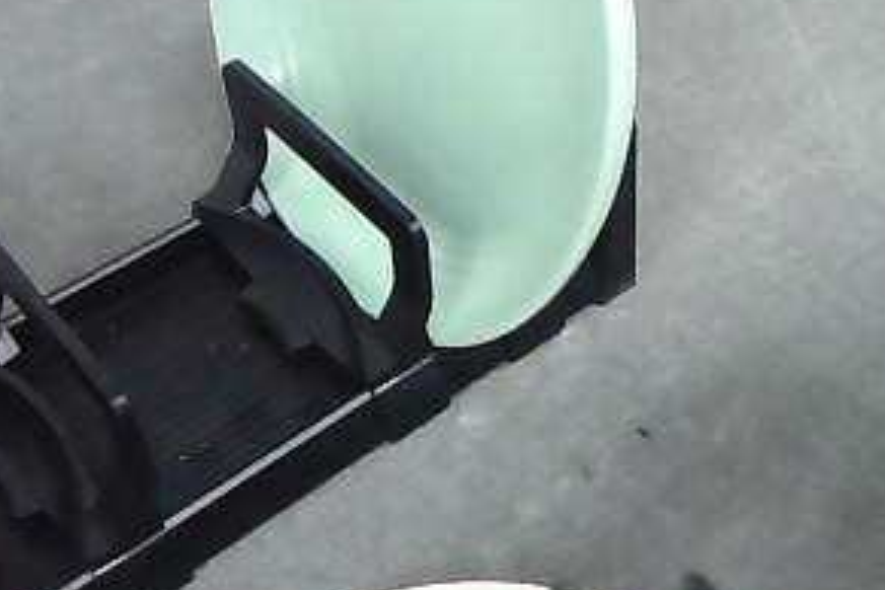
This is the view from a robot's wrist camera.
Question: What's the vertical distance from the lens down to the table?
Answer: 36.7 cm.

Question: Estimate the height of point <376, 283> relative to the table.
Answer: 3.0 cm.

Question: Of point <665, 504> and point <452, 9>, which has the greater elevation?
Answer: Point <452, 9>.

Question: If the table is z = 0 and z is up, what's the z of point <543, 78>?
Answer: 10.1 cm.

